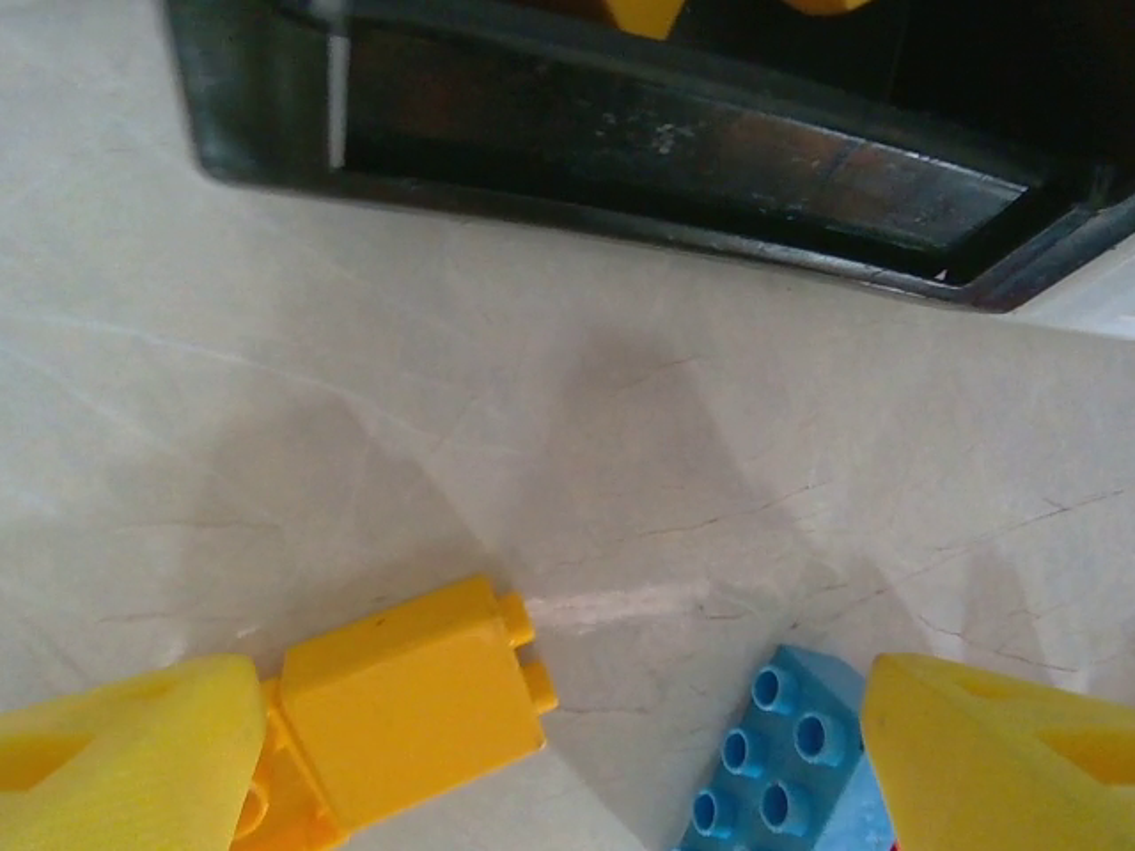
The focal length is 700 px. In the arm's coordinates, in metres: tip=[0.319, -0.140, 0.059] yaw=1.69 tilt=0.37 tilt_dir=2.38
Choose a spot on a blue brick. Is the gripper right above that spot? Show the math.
Blue brick: pixel (781, 780)
Where the gripper would land: (497, 567)
Gap right in the image: about 0.053 m
Gap up in the image: about -0.047 m
Image right, in the arm's axes = (cos(yaw), sin(yaw)) = (cos(1.69), sin(1.69)) = (-0.119, 0.993)
Image up, in the arm's axes = (-sin(yaw), cos(yaw)) = (-0.993, -0.119)
Move = gap right * image right + gap up * image up = 0.053 * (-0.119, 0.993) + (-0.047) * (-0.993, -0.119) = (0.040, 0.058) m
New position = tip + move = (0.319, -0.140) + (0.040, 0.058) = (0.359, -0.082) m
Length of the move = sqrt(0.040^2 + 0.058^2) = 0.070 m
Lined up (within 0.02 m)? 0.070 >= 0.02, so no
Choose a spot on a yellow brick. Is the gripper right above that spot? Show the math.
Yellow brick: pixel (408, 701)
Where the gripper would land: (497, 567)
Gap right in the image: about -0.019 m
Gap up in the image: about -0.017 m
Image right, in the arm's axes = (cos(yaw), sin(yaw)) = (cos(1.69), sin(1.69)) = (-0.119, 0.993)
Image up, in the arm's axes = (-sin(yaw), cos(yaw)) = (-0.993, -0.119)
Move = gap right * image right + gap up * image up = -0.019 * (-0.119, 0.993) + (-0.017) * (-0.993, -0.119) = (0.019, -0.017) m
New position = tip + move = (0.319, -0.140) + (0.019, -0.017) = (0.338, -0.157) m
Length of the move = sqrt(0.019^2 + (-0.017)^2) = 0.025 m
Lined up (within 0.02 m)? 0.025 >= 0.02, so no
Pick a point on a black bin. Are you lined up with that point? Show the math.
Black bin: pixel (619, 160)
Where the gripper would land: (497, 567)
Gap right in the image: about 0.008 m
Gap up in the image: about 0.067 m
Image right, in the arm's axes = (cos(yaw), sin(yaw)) = (cos(1.69), sin(1.69)) = (-0.119, 0.993)
Image up, in the arm's axes = (-sin(yaw), cos(yaw)) = (-0.993, -0.119)
Move = gap right * image right + gap up * image up = 0.008 * (-0.119, 0.993) + 0.067 * (-0.993, -0.119) = (-0.067, 0.000) m
New position = tip + move = (0.319, -0.140) + (-0.067, 0.000) = (0.252, -0.140) m
Length of the move = sqrt((-0.067)^2 + 0.000^2) = 0.067 m
Lined up (within 0.02 m)? 0.067 >= 0.02, so no
